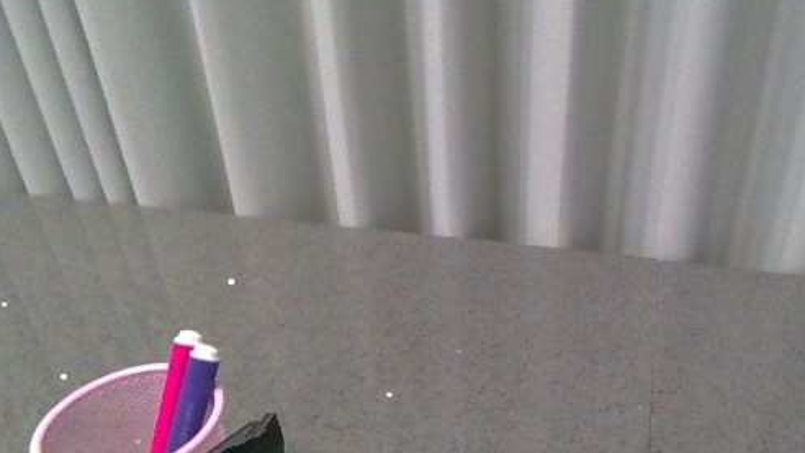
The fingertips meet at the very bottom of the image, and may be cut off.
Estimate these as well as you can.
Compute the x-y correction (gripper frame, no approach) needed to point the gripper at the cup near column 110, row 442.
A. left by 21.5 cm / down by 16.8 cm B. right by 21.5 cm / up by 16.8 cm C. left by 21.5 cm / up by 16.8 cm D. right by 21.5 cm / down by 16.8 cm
A
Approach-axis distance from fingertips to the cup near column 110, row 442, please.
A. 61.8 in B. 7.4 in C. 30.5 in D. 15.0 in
B
